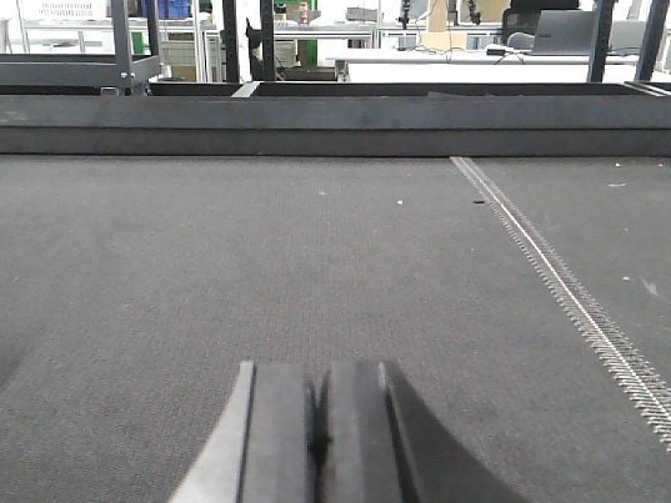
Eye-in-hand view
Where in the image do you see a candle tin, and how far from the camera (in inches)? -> No candle tin in view, so I can't say.
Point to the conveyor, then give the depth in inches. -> (224, 256), 22 inches
